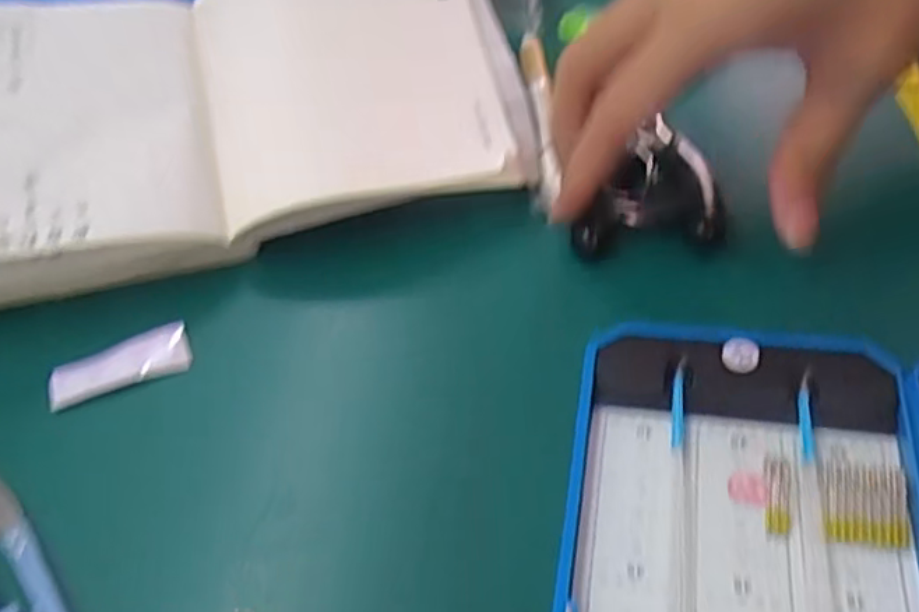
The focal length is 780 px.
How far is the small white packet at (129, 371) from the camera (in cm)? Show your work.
Endpoints: (48, 389), (190, 343)
True size ≈ 5.2 cm
Size in pixels = √((190 − 48)² + (389 − 343)²) = 149 px
Distance from the camera = focal length × true size ÷ size in pixels = 780 × 5.2 ÷ 149 = 27.2 cm
